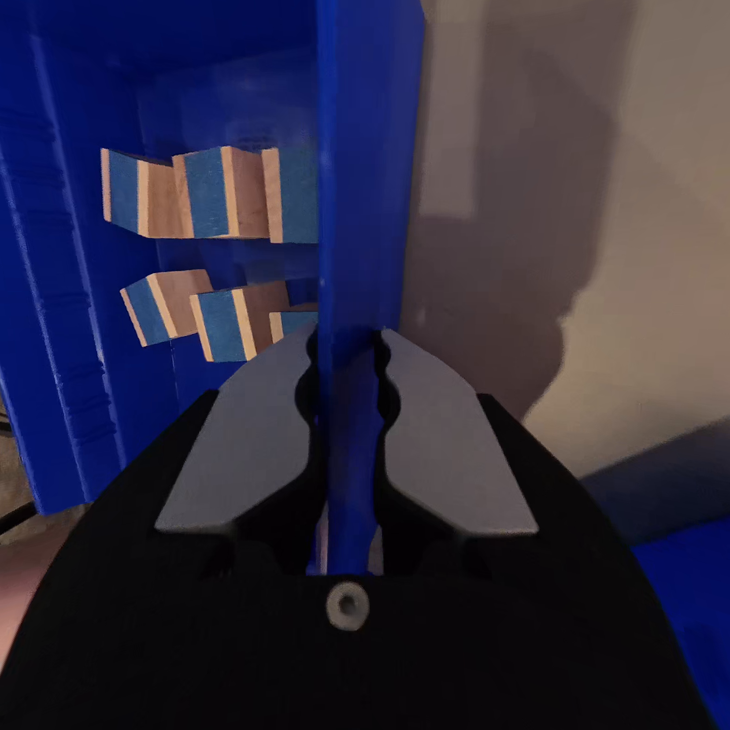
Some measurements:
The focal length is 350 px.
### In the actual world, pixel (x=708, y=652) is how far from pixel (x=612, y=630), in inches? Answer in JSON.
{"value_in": 4.4}

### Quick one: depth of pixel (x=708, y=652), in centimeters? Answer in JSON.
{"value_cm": 11.9}

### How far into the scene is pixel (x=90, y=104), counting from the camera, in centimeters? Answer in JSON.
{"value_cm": 18.9}

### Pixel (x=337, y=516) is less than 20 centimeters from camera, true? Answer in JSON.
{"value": true}

